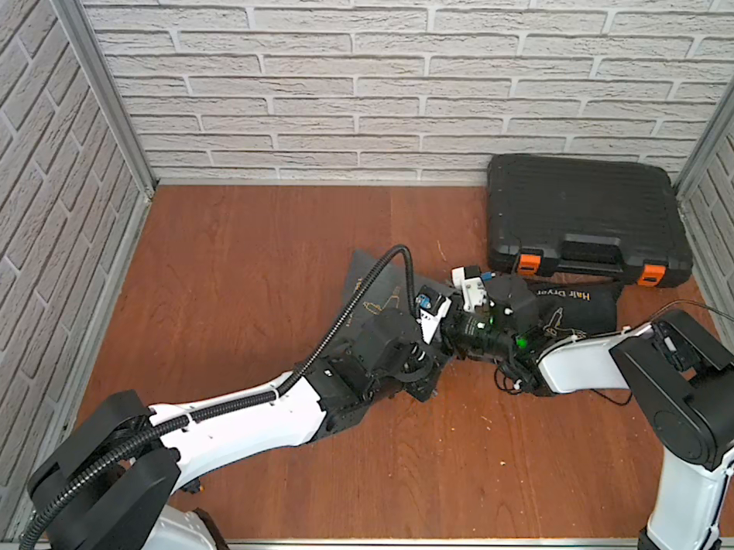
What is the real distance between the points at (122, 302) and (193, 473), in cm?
64.6
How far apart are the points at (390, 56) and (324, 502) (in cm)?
76.0
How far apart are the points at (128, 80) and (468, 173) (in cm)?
70.9
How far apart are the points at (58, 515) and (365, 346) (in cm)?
32.0
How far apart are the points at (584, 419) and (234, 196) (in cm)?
81.6
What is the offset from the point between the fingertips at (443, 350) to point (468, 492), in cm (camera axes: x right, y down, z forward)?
3.6, 21.0, -0.5
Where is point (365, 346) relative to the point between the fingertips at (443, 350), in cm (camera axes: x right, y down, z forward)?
-10.8, -4.5, -20.1
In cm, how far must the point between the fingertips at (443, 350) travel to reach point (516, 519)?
26.1
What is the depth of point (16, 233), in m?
0.828
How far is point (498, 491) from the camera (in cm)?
83.2
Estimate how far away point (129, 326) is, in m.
1.014
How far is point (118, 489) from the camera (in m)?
0.428
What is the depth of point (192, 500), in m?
0.829
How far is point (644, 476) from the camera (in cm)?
84.7
